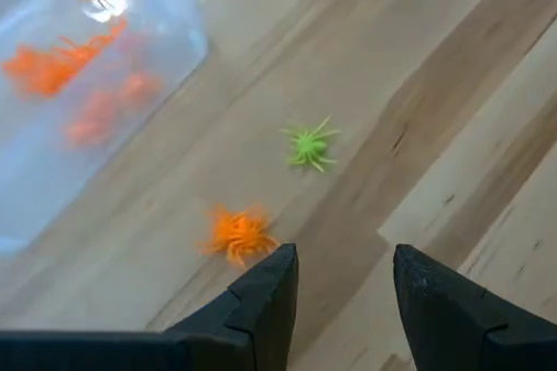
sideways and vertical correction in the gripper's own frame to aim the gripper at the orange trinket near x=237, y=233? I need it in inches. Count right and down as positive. (-2.1, 1.0)
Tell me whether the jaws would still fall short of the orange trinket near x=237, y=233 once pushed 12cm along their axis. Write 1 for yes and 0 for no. 0
